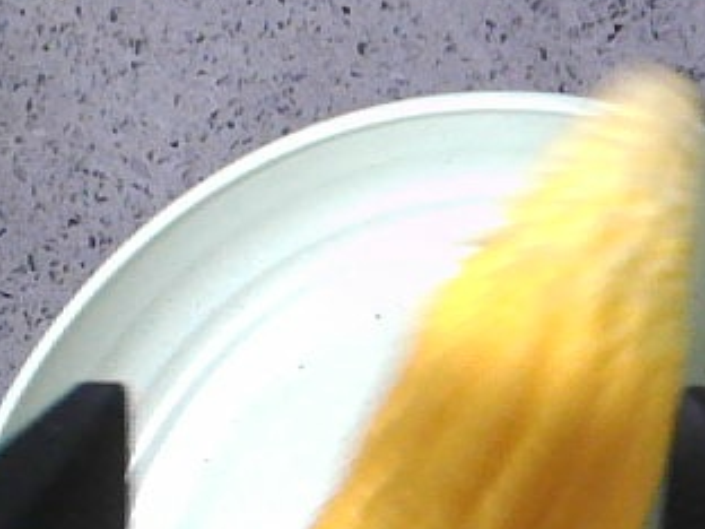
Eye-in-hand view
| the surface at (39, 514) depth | 0.093 m |
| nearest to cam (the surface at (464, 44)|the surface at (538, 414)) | The surface at (538, 414) |
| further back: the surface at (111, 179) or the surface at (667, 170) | The surface at (111, 179) |
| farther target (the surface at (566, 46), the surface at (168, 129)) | The surface at (168, 129) |
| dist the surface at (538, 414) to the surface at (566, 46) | 0.088 m |
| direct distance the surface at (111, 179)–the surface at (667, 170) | 0.133 m |
